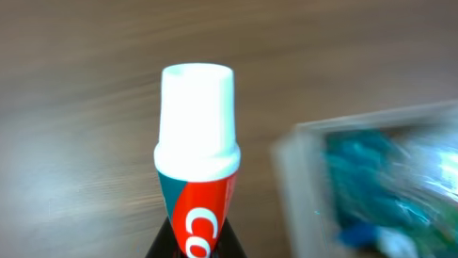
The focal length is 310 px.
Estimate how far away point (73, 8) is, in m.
0.385
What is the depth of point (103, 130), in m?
0.344
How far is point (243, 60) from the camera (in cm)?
36.6
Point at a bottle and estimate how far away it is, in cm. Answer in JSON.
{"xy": [196, 153], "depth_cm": 7.0}
